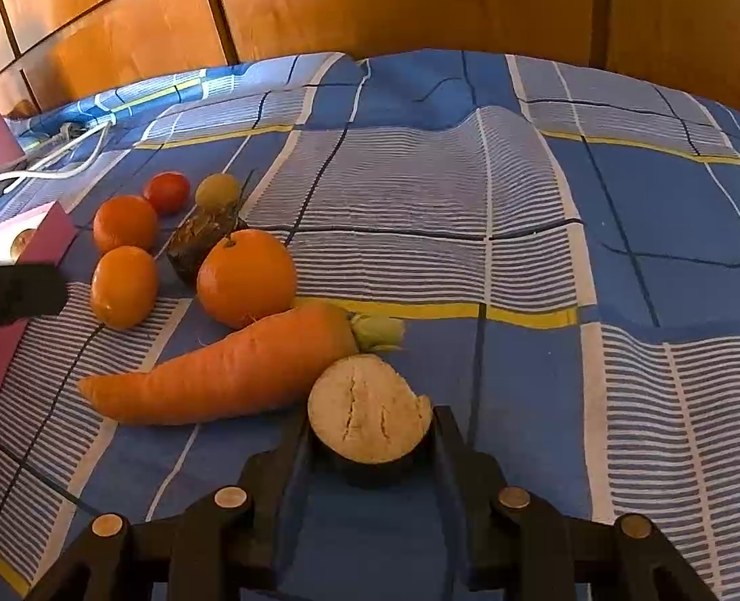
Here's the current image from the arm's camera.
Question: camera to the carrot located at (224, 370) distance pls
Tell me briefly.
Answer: About 121 millimetres from the camera.

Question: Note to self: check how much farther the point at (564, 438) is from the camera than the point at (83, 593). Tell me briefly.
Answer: Close to 64 millimetres.

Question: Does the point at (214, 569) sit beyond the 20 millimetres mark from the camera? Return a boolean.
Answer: True

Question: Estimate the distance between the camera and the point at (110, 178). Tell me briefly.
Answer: Close to 288 millimetres.

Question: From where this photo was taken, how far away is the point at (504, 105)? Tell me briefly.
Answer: 249 millimetres from the camera.

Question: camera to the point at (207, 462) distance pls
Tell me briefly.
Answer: About 123 millimetres from the camera.

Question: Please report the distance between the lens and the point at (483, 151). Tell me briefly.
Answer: Estimated at 216 millimetres.

